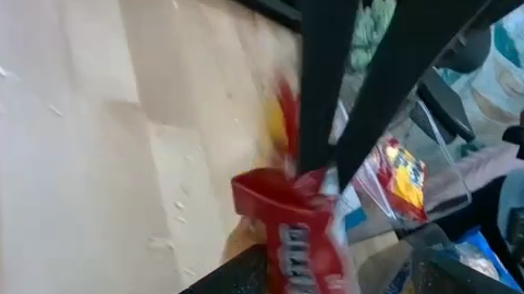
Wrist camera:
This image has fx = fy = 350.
(1) Sideways distance, fingertips to the packet seen at x=304, y=282?
Solution: 0.4 inches to the left.
